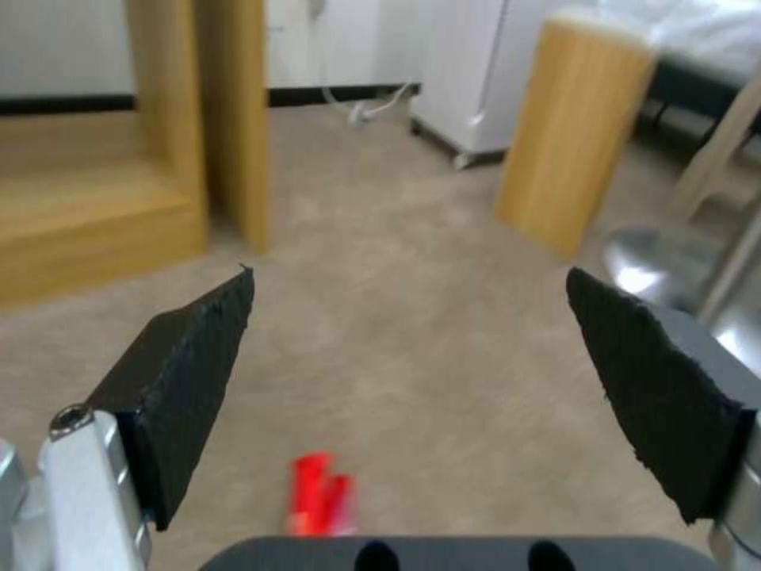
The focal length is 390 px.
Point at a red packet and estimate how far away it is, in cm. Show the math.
Location: (321, 503)
Opposite edges: (292, 493), (351, 495)
Size in pixels = √((351 − 292)² + (495 − 493)²) = 59 px
Physical size ≈ 6.9 cm
Distance from the camera = focal length × physical size ÷ size in pixels = 390 × 6.9 ÷ 59 = 45.6 cm
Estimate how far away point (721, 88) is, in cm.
154.8
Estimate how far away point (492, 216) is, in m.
1.071
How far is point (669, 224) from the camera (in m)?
1.236
